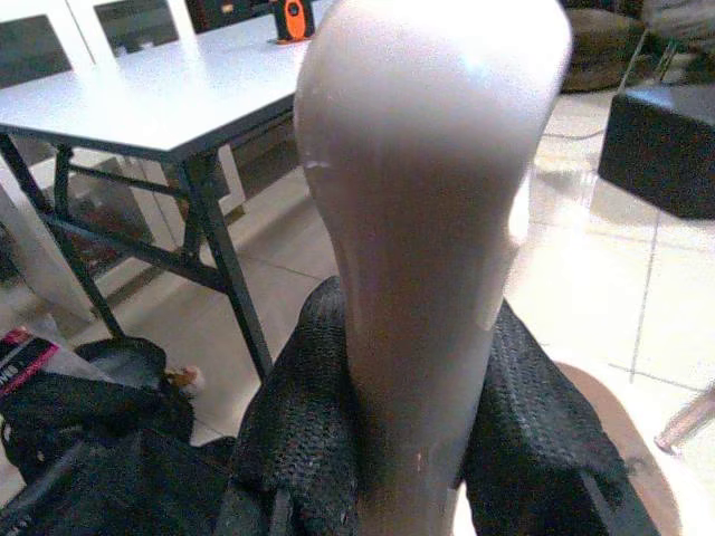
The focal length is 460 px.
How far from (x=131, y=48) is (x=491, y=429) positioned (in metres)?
1.56

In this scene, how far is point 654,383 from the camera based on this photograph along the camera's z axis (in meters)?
0.93

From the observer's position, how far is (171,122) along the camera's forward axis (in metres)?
0.53

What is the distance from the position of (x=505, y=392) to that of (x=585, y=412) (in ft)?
0.04

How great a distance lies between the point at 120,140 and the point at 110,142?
0.039 feet

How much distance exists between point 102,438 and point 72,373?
0.14 m

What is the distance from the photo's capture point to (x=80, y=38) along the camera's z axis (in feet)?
3.90

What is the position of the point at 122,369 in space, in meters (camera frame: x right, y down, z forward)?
(-0.498, 0.205, 0.943)

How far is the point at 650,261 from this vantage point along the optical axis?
1213 millimetres

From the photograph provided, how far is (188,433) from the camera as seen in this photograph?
99.1 cm

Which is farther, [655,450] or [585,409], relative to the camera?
[655,450]

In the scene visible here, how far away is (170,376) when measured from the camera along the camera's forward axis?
42.82 inches

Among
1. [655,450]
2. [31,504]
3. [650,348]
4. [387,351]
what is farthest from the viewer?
[650,348]

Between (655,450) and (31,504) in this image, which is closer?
(655,450)

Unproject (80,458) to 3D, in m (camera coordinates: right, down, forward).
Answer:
(-0.478, 0.320, 0.770)

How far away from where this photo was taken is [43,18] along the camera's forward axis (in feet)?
3.65

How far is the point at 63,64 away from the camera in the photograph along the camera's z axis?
1.17 m
